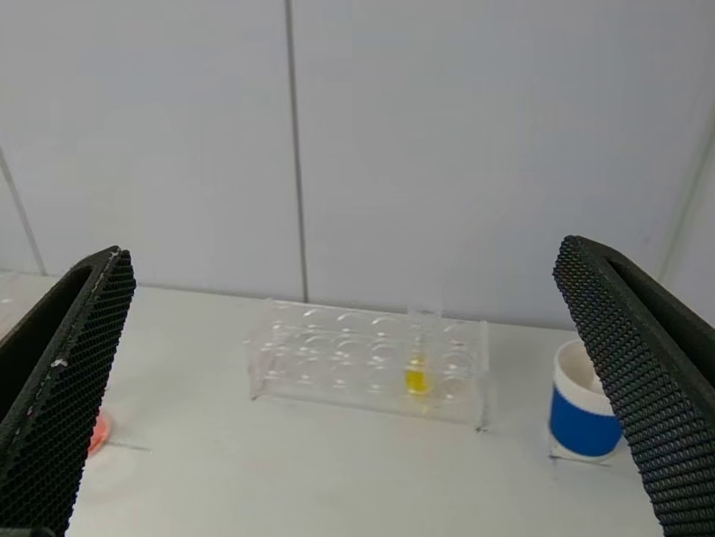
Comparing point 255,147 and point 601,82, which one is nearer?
point 601,82

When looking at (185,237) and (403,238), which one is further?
(185,237)

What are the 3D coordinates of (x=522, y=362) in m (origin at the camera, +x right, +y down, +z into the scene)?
(0.181, 0.105, 0.639)

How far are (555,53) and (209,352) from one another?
47.5 cm

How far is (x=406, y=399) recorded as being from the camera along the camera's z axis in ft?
1.874

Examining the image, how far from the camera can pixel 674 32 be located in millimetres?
519

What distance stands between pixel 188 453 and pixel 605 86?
524mm

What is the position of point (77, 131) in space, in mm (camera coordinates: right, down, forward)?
(-337, -165, 646)

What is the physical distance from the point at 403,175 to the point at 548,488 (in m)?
0.339

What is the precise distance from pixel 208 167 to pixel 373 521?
0.424 m

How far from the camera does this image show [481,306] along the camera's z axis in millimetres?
701

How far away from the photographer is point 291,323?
0.675 meters

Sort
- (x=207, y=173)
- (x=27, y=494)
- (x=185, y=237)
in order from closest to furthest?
(x=27, y=494) → (x=207, y=173) → (x=185, y=237)

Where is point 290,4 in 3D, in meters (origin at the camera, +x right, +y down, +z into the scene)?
(-0.065, -0.255, 0.543)

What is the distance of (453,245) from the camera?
662mm

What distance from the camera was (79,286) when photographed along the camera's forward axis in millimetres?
104

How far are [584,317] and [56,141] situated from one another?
70.1cm

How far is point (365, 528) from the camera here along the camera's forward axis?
461 mm

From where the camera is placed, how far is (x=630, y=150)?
0.579 metres

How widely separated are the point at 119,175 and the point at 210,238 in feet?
0.447

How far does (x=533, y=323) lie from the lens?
0.702m

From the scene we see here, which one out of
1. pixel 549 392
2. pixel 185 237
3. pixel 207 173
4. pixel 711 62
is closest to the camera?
pixel 711 62

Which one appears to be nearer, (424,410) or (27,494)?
(27,494)
